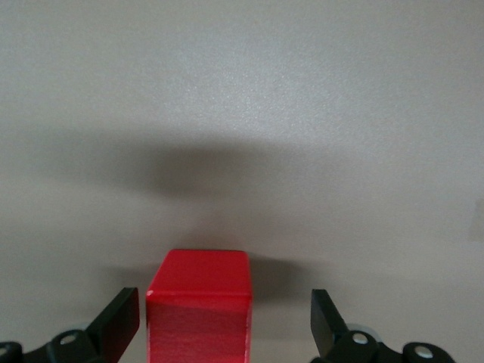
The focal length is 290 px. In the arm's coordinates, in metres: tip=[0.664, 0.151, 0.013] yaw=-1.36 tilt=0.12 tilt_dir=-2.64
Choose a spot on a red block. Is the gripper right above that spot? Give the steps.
Red block: at (199, 295)
Going straight down, the gripper lands at: (225, 295)
Offset right in the picture ~ -0.012 m
Offset up in the picture ~ 0.017 m
Picture right, in the arm's axes = (cos(yaw), sin(yaw)) = (cos(-1.36), sin(-1.36)) = (0.209, -0.978)
Picture up, in the arm's axes = (-sin(yaw), cos(yaw)) = (0.978, 0.209)
Move = offset right * picture right + offset up * picture up = -0.012 * (0.209, -0.978) + 0.017 * (0.978, 0.209) = (0.014, 0.015) m
Goal = tip + move = (0.664, 0.151) + (0.014, 0.015) = (0.678, 0.166) m
Length of the move = sqrt(0.014**2 + 0.015**2) = 0.021 m
Lined up (within 0.02 m)? 0.021 >= 0.02, so no
